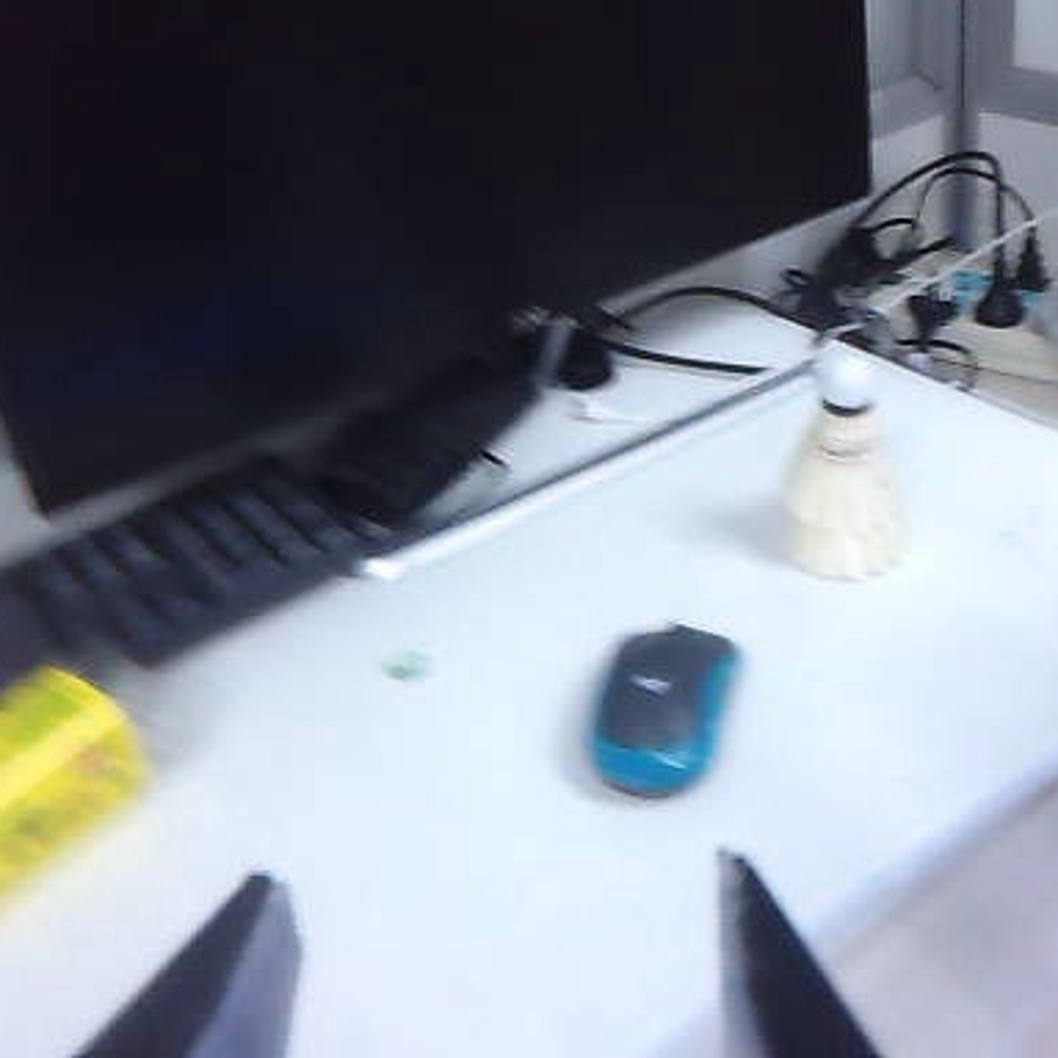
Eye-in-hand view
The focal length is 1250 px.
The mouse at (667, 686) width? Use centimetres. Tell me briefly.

Best guess: 4.9 cm.

